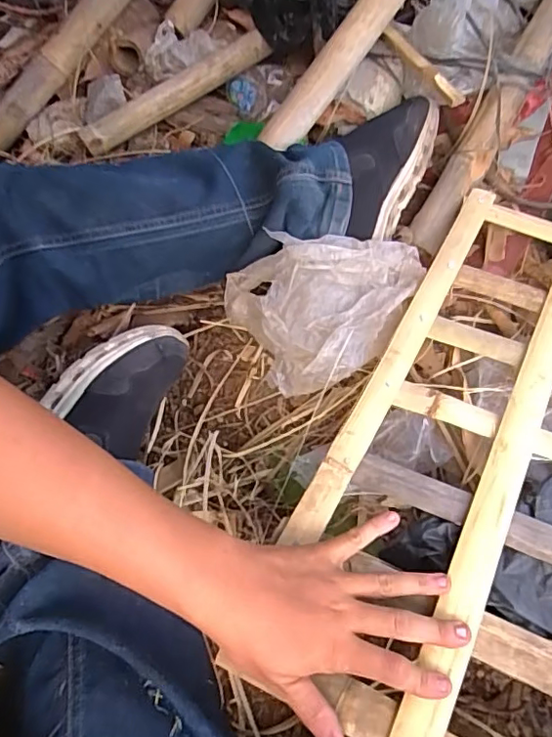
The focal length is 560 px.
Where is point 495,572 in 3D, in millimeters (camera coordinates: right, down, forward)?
(163, 149, 407)

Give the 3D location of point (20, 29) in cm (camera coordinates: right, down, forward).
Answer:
(-40.3, -53.8, 88.6)

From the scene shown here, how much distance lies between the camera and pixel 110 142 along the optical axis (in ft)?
2.356

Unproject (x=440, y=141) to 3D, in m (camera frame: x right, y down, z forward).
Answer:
(0.233, -0.322, 0.760)

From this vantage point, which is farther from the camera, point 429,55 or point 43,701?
point 429,55

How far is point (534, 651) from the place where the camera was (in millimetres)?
379

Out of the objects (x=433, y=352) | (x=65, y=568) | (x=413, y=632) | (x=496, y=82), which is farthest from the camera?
(x=496, y=82)

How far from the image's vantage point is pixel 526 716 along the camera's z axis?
0.412 m

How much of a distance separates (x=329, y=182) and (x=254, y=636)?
1.461 ft

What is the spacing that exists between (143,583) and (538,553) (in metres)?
0.288

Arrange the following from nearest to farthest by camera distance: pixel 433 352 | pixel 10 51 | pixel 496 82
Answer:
pixel 433 352
pixel 496 82
pixel 10 51

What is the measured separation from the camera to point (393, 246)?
585 millimetres

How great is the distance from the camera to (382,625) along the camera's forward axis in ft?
1.207

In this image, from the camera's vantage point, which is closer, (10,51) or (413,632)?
(413,632)

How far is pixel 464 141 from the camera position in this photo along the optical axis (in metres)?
0.631

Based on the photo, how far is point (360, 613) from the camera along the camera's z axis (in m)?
0.373

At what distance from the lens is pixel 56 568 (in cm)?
43.7

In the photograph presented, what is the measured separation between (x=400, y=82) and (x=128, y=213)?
0.406 metres

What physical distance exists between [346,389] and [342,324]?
0.243 feet

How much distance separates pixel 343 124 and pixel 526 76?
0.770 feet

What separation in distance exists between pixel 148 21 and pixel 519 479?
2.715ft

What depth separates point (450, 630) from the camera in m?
0.372

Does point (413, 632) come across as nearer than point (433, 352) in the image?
Yes
